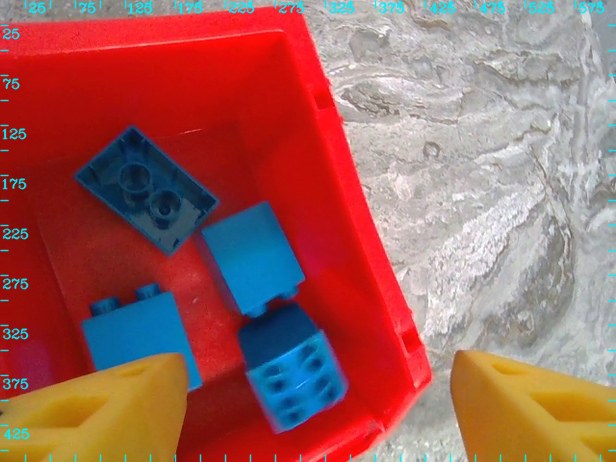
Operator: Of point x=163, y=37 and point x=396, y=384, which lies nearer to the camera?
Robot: point x=163, y=37
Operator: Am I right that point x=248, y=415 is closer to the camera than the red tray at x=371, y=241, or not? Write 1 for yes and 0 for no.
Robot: 0
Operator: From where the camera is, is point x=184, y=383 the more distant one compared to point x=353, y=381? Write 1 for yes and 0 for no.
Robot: 0
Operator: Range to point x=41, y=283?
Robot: 138 millimeters
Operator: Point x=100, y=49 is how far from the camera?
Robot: 104 millimeters
